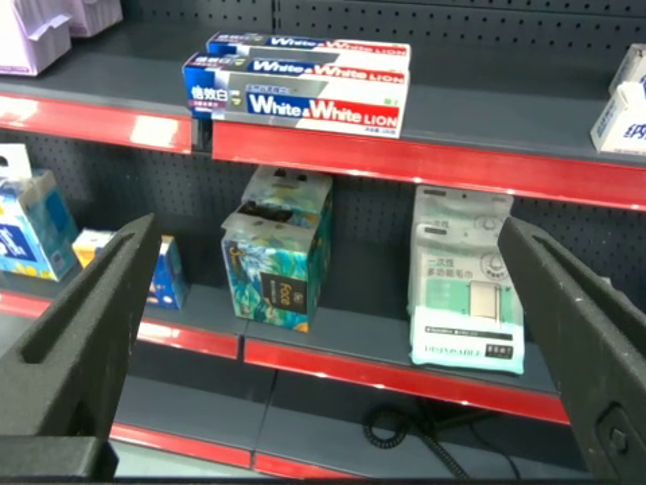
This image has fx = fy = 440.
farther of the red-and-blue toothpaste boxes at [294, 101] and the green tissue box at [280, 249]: green tissue box
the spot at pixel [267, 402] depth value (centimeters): 100.3
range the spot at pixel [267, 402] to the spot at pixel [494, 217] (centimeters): 63.0
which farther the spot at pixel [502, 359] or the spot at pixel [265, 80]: spot at pixel [502, 359]
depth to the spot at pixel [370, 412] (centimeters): 100.2
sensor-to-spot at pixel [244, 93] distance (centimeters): 44.1
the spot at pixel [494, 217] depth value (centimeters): 78.9
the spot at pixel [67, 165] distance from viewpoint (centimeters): 92.1
